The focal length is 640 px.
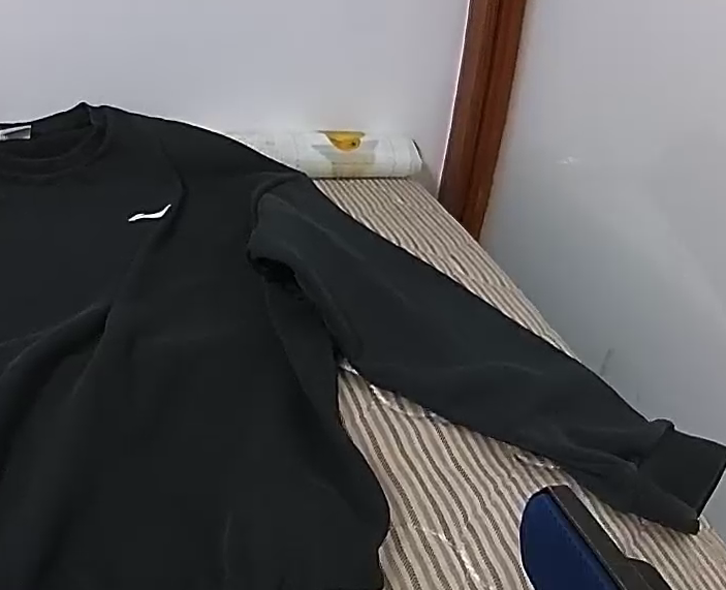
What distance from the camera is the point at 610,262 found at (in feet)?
2.133

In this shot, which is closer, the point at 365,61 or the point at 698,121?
the point at 698,121

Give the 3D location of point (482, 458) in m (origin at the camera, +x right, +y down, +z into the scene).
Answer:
(0.081, 0.106, 0.407)

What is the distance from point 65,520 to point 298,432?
0.479 ft

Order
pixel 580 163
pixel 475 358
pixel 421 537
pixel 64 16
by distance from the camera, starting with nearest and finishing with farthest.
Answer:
pixel 421 537 → pixel 475 358 → pixel 64 16 → pixel 580 163

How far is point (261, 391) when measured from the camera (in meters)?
0.404

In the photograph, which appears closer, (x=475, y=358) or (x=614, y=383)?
(x=475, y=358)

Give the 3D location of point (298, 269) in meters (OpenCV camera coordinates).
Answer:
(-0.046, -0.019, 0.461)

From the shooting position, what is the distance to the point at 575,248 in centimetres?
70.1

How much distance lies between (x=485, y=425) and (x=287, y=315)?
16.5 cm

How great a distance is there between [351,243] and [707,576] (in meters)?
0.410

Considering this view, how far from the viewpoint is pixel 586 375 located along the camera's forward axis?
19.06 inches

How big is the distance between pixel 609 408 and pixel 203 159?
466mm

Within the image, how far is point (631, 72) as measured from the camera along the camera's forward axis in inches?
22.93

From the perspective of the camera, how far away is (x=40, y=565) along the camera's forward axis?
0.267m

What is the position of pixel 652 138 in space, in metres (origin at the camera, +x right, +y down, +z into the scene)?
(0.290, -0.150, 0.572)

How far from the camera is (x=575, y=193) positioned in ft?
2.257

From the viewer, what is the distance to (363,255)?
1.888 feet

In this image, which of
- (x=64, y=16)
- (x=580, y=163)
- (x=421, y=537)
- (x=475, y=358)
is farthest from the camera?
(x=580, y=163)

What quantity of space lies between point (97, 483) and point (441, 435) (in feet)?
0.727

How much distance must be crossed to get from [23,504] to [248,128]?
54.3cm

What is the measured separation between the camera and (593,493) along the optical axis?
40.2 centimetres

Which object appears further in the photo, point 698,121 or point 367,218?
point 367,218
